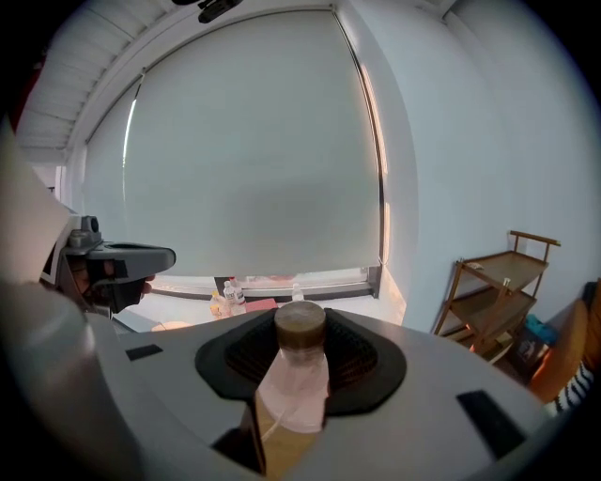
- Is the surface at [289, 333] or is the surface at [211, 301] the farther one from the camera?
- the surface at [211, 301]
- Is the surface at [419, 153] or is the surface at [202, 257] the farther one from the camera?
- the surface at [202, 257]
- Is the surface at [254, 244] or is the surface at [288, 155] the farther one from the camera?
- the surface at [254, 244]
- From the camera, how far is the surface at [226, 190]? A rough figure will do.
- ~24 inches
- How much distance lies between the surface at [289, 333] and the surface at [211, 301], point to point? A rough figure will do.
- ~29 inches
